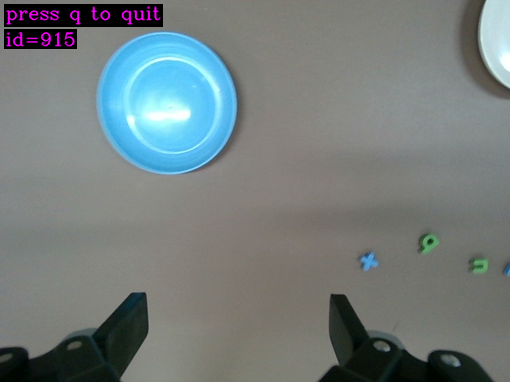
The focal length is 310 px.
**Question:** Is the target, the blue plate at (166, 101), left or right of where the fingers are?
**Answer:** left

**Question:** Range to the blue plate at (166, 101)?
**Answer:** approximately 46.2 centimetres

